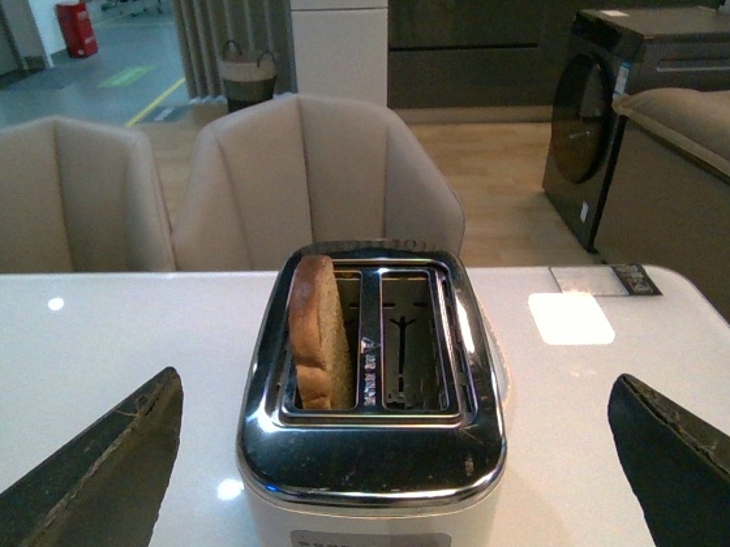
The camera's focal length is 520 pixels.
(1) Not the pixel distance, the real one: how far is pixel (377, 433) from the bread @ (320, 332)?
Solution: 2.7 inches
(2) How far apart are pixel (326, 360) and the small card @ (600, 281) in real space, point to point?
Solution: 21.3 inches
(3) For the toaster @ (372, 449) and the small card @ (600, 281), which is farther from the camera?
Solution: the small card
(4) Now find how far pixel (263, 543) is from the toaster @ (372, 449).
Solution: 3.5 inches
